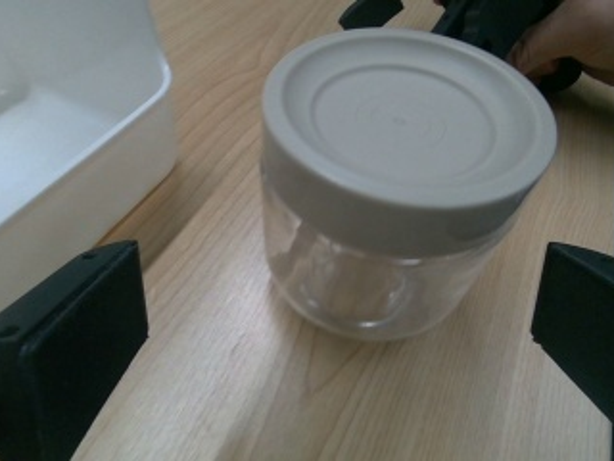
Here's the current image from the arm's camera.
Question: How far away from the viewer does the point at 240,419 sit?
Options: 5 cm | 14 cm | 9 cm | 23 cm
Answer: 14 cm

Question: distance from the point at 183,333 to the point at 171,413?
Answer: 3 cm

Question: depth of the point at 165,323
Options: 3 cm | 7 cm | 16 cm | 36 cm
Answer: 16 cm

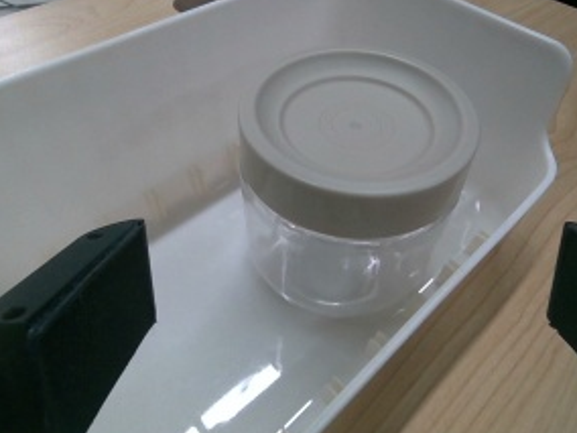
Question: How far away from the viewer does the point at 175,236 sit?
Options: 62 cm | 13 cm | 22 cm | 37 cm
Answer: 22 cm

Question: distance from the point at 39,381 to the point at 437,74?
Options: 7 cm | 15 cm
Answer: 15 cm

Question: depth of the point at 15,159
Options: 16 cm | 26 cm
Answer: 16 cm

